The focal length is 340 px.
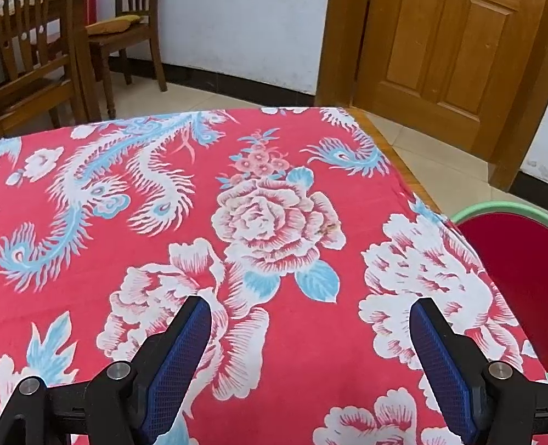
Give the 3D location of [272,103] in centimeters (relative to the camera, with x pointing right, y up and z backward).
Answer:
(-1.4, 60.1, -164.3)

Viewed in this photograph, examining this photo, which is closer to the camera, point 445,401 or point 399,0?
point 445,401

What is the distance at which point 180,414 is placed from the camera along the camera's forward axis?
17.4 centimetres

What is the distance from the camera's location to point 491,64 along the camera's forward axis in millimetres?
1151

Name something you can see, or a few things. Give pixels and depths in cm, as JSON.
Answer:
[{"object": "red floral tablecloth", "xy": [156, 221], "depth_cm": 28.9}]

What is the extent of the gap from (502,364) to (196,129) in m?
0.402

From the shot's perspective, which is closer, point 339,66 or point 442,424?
point 442,424

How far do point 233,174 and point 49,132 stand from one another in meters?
0.305

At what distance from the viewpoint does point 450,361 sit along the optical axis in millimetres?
77

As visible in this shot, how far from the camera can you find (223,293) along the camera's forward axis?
0.239m

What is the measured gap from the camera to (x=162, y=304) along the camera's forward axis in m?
0.230

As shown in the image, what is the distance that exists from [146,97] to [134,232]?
1.740 m

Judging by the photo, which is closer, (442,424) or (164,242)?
(442,424)

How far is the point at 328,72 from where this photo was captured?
1388 millimetres

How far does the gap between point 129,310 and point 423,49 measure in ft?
5.238

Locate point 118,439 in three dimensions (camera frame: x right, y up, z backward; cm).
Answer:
(-3.3, -4.4, -5.4)

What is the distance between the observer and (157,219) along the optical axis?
0.292 m

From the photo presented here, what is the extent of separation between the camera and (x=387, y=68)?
1.470 metres
